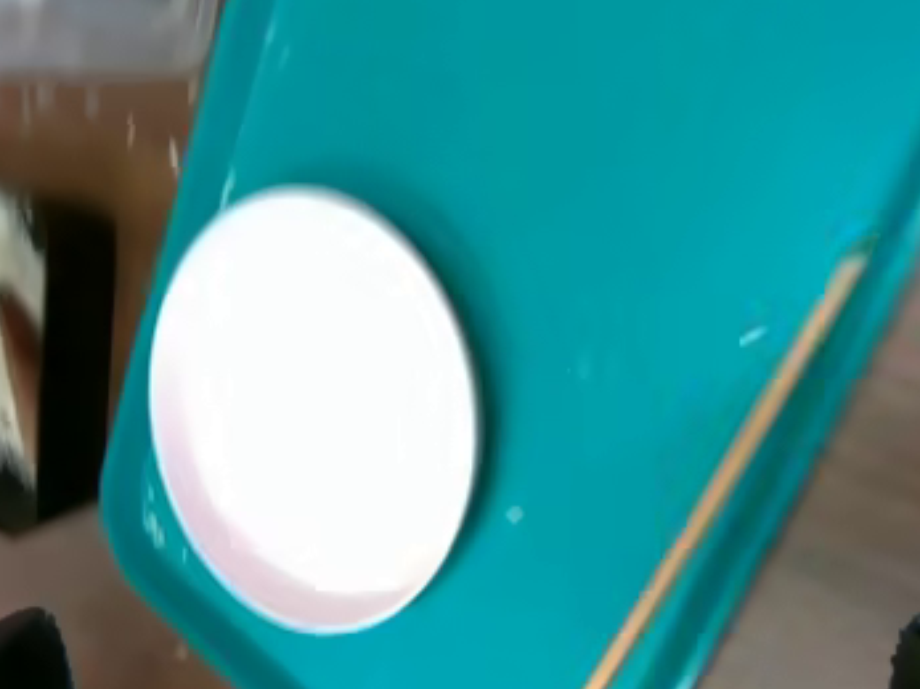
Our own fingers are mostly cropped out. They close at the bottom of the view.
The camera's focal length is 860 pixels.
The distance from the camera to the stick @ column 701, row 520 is 29 centimeters.
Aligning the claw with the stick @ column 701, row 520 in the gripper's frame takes 8 centimeters right and 11 centimeters down.
